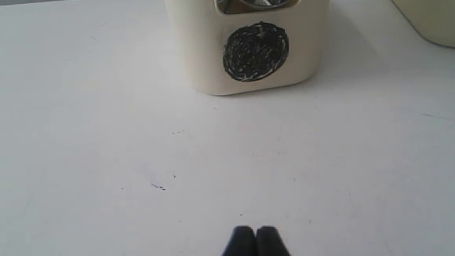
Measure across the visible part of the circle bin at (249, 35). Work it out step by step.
Actual size: about 14.7 cm
Opposite edges: (177, 37), (322, 37)
Size in pixels = 322 - 177 = 145 px
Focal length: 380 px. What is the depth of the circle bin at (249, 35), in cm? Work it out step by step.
Depth = focal length * actual size / size in pixels = 380 * 14.7 / 145 = 38.5 cm
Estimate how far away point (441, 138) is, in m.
0.355
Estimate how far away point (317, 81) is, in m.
0.434
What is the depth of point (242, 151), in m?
0.350
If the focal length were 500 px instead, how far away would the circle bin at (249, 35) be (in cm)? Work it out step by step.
Depth = focal length * actual size / size in pixels = 500 * 14.7 / 145 = 50.7 cm
